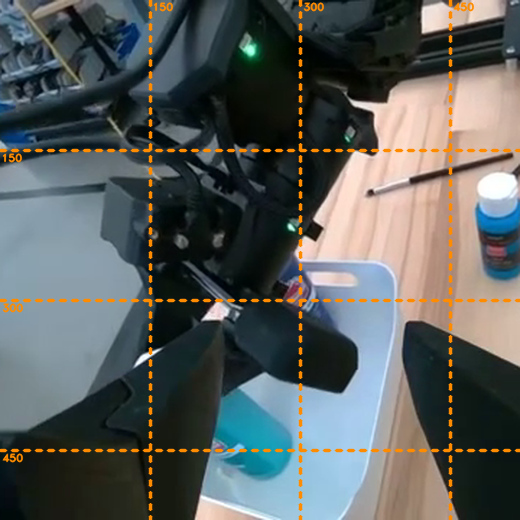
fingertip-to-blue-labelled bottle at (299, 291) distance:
25 cm
